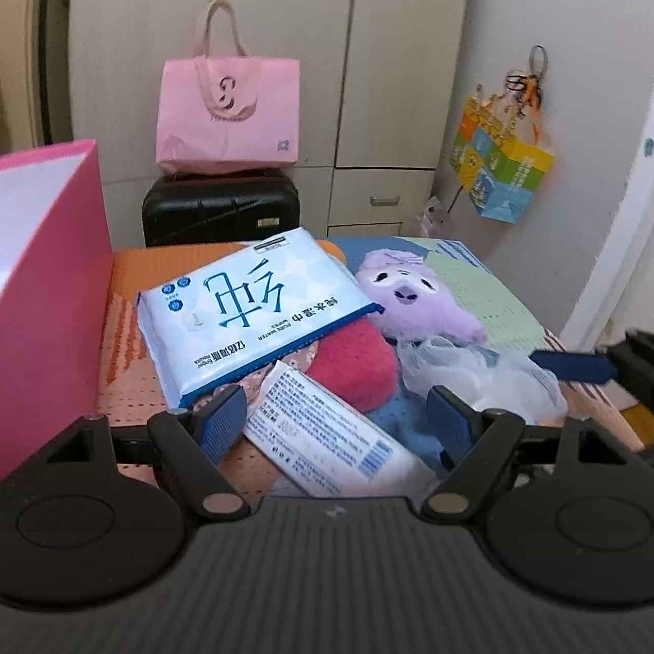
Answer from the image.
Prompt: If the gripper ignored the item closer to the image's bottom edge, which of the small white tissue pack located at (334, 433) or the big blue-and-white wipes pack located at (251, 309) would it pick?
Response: The big blue-and-white wipes pack.

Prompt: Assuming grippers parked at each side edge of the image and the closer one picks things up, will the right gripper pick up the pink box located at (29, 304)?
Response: No.

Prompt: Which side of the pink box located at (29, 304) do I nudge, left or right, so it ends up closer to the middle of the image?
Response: Left.

